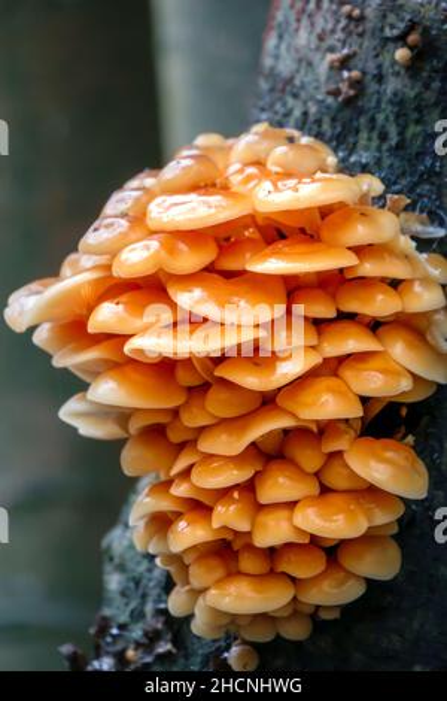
**Find the distance between the yellow mushroom cap at pixel <230, 297> and the camera. In mm, please.**
384

**If I'm looking through this camera, how far away is point <406, 12> (mm)?**
436

**Can you tell how far point <212, 236> is from the camera (mm)?**
407

**Need depth of point <319, 108> from the camera. In mm, please.**
484

**Tell me the distance from the viewpoint to point <401, 585>. In mm, please.**
438

**Please compute the straight-line distance between the yellow mushroom cap at pixel <230, 297> and point <319, 108>. In mm, please.**
136

